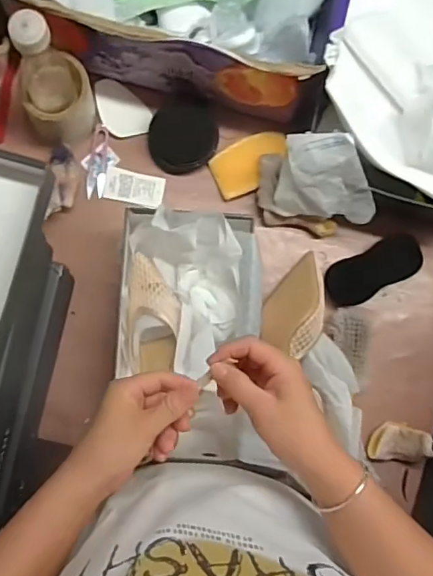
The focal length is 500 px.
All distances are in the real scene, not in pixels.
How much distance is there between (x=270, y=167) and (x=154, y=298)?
9.34 inches

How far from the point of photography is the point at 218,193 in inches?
27.51

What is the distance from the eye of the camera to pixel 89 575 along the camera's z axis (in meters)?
0.292

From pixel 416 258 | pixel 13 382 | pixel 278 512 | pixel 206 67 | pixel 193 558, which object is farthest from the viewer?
pixel 416 258

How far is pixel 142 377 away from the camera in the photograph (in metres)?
0.440

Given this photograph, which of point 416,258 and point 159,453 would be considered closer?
point 159,453

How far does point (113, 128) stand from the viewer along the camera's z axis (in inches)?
27.51

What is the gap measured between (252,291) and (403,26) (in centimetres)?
41.9

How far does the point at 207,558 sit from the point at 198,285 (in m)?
0.368

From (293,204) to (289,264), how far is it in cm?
8.6

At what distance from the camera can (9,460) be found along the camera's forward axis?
0.539 m

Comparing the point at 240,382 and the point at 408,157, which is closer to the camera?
the point at 240,382

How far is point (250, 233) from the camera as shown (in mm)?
605

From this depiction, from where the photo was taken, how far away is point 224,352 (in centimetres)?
43.5

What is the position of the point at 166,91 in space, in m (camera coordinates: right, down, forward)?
(-0.068, -0.262, 0.690)

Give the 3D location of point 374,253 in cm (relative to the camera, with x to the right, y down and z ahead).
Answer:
(21.0, -4.5, 70.1)

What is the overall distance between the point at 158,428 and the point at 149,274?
0.814 feet

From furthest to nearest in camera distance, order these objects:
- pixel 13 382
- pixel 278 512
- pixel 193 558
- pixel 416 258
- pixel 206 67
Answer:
pixel 416 258 > pixel 206 67 > pixel 13 382 > pixel 278 512 > pixel 193 558

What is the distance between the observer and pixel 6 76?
2.188ft

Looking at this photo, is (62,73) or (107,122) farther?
(107,122)

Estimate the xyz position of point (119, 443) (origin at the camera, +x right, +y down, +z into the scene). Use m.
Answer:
(-0.080, 0.128, 0.400)

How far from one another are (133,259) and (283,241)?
20.9 centimetres

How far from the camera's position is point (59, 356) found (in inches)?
25.41
